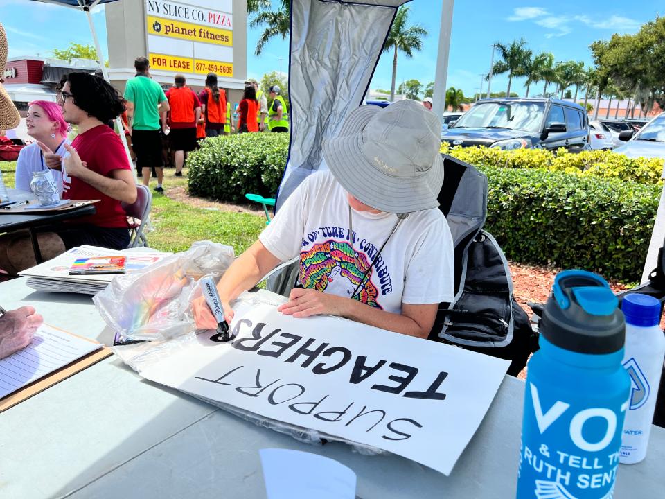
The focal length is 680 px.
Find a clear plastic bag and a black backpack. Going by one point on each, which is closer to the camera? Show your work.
Clear plastic bag: pixel (161, 292), depth ≈ 163.4 cm
Black backpack: pixel (479, 277), depth ≈ 190.9 cm
Depths: 163.4 < 190.9
Closer to the camera: clear plastic bag
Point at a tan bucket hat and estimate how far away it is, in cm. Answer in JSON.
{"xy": [389, 156], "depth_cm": 164.6}
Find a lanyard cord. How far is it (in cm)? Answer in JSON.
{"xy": [377, 254], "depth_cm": 181.1}
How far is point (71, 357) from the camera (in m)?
1.443
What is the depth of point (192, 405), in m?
1.305
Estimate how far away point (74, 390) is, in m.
1.353
